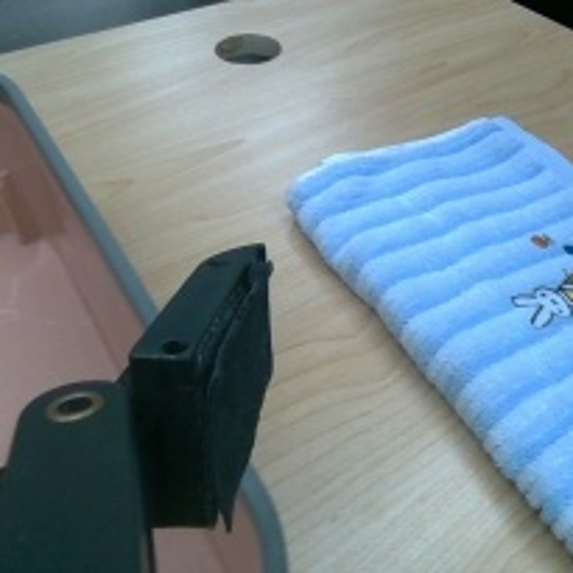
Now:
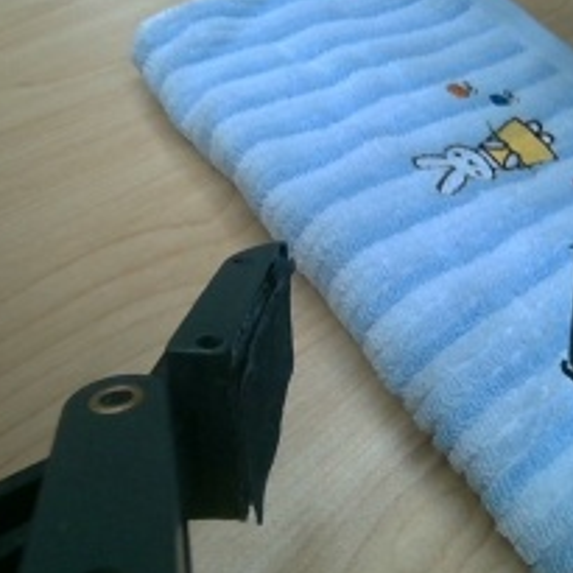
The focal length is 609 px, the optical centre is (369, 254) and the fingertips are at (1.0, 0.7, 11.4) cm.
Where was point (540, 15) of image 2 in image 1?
out of view
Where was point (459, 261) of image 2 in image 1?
[553, 380]
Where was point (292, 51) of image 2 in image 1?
[410, 204]
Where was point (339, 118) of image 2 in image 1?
[453, 262]
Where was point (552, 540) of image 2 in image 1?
out of view
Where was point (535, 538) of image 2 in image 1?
out of view
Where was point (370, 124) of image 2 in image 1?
[477, 268]
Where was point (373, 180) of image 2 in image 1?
[485, 315]
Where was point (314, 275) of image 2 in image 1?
[444, 385]
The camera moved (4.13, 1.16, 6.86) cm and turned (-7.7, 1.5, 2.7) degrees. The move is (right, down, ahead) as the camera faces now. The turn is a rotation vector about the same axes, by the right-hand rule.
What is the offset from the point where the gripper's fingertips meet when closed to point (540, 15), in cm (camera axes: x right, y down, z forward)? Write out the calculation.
In image 1: out of view, so can't triangulate
Depth ~ 29.3 cm
Right of the camera = (x - centre x) * depth / focal length = (540 - 369) * 29.3 / 609 = 8.2 cm
Down from the camera = (y - centre y) * depth / focal length = (15 - 254) * 29.3 / 609 = -11.5 cm
Offset = (right, down, depth) - fingertips = (8.2, -11.5, 29.3) - (1.0, 0.7, 11.4) = (7.2, -12.2, 17.9) cm
Between the fingers? no
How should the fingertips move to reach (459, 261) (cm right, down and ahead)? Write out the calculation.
In image 1: (553, 380)
Lens distortion: small
Corrected for the turn = (553, 380) rotated by (7.7, -1.5, -2.7) degrees = (536, 288)
Disparity in x = 536 - 459 = 77 px
Pixels from centre = 536 - 369 = 167 px
Depth = (focal length * move right - pixels from centre * move ahead) / disparity = (609 * 4.13 - 167 * 6.86) / 77 = (2515.17 - 1145.62) / 77 = 1369.55 / 77 = 17.8 cm
Right of the camera = (x - centre x) * depth / focal length = (459 - 369) * 17.8 / 609 = 2.6 cm
Down from the camera = (y - centre y) * depth / focal length = (261 - 254) * 17.8 / 609 = 0.2 cm
Offset = (right, down, depth) - fingertips = (2.6, 0.2, 17.8) - (1.0, 0.7, 11.4) = (1.6, -0.5, 6.4) cm
Between the fingers? no
